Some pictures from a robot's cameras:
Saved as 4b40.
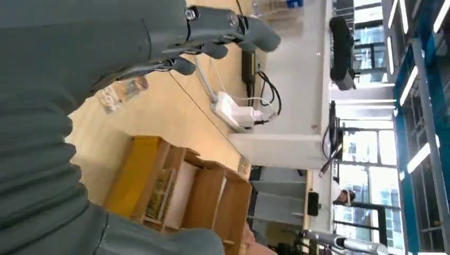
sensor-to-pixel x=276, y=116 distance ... 694 mm
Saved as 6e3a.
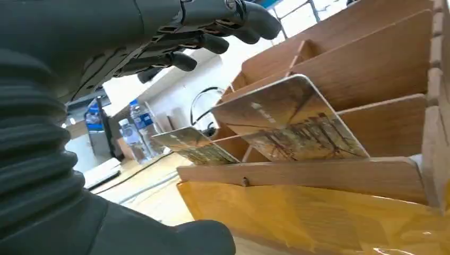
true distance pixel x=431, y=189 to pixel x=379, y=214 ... 26 mm
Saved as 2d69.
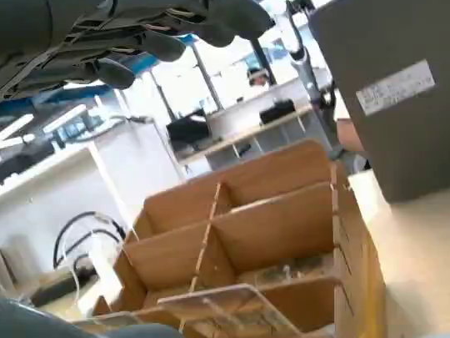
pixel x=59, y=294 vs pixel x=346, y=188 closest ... pixel x=346, y=188
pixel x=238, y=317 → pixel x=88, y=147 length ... 465 mm
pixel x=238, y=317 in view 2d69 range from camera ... 186 mm
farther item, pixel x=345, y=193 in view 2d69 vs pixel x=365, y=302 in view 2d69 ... pixel x=345, y=193 in view 2d69
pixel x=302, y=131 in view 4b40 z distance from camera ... 646 mm
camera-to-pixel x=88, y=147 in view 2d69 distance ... 573 mm
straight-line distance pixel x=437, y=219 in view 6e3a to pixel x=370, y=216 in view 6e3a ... 24 mm
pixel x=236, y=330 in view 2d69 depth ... 198 mm
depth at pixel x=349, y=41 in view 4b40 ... 622 mm
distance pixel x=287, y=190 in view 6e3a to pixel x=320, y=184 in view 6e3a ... 23 mm
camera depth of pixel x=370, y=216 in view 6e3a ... 107 mm
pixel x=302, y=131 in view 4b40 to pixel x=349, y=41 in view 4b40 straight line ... 275 mm
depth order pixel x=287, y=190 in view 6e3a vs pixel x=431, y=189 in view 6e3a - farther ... pixel x=287, y=190 in view 6e3a
